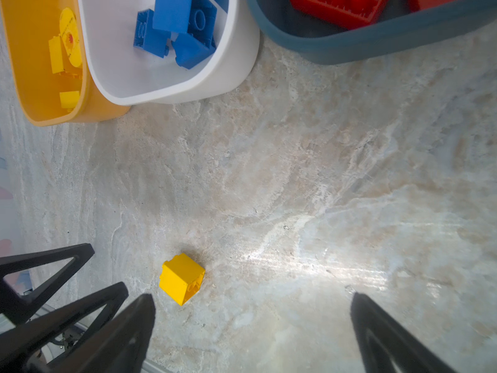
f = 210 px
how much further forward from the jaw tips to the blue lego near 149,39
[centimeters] 17.2 centimeters
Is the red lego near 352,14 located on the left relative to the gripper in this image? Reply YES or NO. NO
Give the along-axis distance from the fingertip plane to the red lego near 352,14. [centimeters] 10.4 centimeters
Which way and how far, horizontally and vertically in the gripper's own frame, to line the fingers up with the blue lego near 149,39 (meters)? Left: 0.094 meters, then up: 0.114 meters
